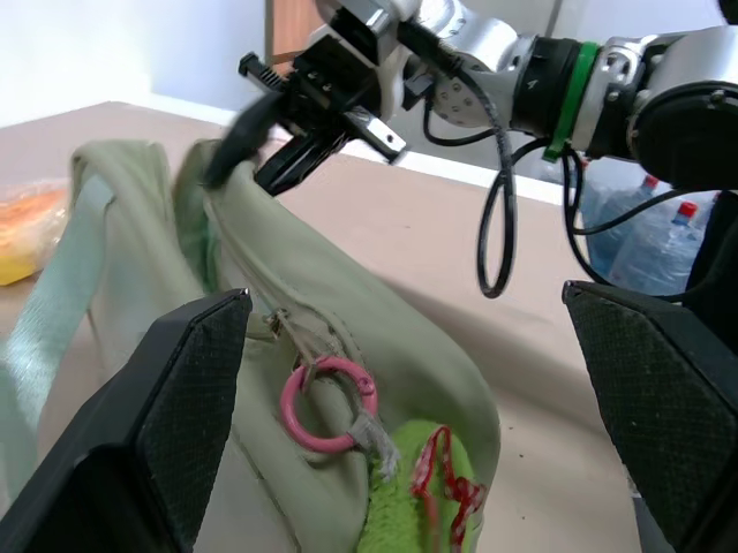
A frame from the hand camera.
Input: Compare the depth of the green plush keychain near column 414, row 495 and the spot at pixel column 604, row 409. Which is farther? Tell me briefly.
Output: The green plush keychain near column 414, row 495, by depth.
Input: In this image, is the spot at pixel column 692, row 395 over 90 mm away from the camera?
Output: no
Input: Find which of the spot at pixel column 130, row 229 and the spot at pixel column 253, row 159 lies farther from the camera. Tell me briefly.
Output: The spot at pixel column 253, row 159.
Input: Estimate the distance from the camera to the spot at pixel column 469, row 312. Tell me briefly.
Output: Close to 392 mm.
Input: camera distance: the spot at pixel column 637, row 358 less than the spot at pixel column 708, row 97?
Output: yes
